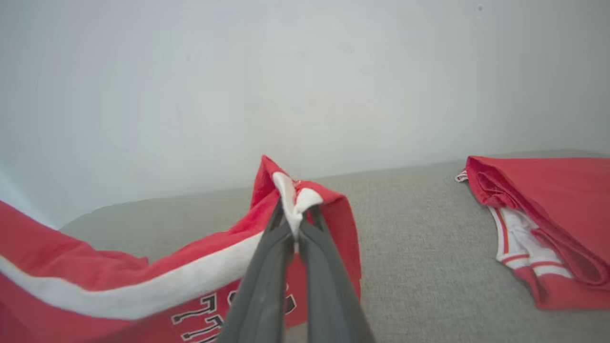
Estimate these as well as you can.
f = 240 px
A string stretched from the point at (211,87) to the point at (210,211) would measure 0.308m.
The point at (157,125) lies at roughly 0.595m from the camera.
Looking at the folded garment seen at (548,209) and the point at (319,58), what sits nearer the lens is the folded garment seen at (548,209).
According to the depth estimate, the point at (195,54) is 0.495m from the camera.
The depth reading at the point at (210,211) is 0.388m.
